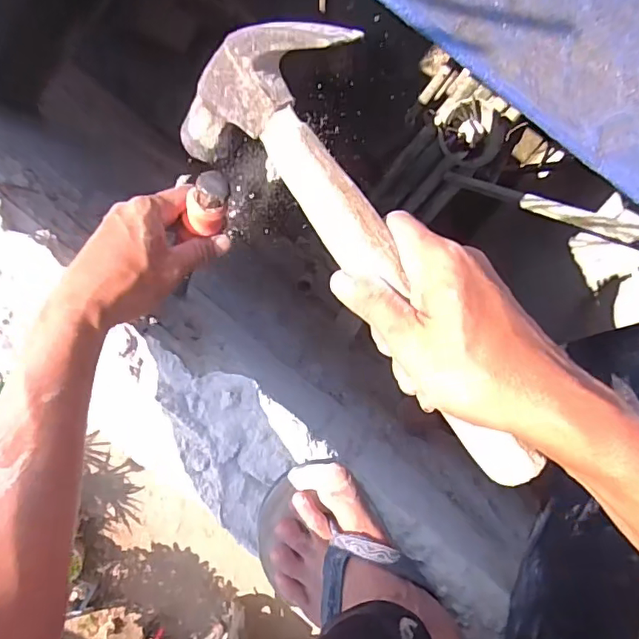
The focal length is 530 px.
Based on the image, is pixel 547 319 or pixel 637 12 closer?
pixel 637 12

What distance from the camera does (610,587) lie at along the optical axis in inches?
13.82

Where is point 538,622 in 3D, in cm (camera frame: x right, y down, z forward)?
(16.5, 22.8, 39.9)

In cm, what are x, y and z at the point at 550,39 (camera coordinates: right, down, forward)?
(16.2, -19.6, 37.2)

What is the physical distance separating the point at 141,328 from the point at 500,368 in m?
0.31

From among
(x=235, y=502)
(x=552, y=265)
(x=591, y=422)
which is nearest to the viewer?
(x=591, y=422)

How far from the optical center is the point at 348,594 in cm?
42.3

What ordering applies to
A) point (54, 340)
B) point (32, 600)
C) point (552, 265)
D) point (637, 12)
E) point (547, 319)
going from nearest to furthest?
point (32, 600) < point (54, 340) < point (637, 12) < point (547, 319) < point (552, 265)

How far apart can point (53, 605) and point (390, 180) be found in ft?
7.51

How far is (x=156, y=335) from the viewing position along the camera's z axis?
45.3cm

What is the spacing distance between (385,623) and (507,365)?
7.63 inches

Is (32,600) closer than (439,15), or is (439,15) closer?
(32,600)

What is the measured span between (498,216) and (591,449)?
221.2 cm

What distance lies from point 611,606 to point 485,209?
6.813 ft

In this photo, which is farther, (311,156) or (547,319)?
(547,319)

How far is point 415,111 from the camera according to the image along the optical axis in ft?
7.71

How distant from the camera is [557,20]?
14.61 inches

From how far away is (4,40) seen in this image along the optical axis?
762 millimetres

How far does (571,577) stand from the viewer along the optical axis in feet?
1.18

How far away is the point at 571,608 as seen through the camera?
35.6 cm

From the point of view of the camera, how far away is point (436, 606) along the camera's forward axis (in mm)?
427

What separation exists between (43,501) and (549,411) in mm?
279

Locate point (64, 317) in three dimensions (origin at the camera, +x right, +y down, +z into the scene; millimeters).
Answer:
(-167, -1, 349)
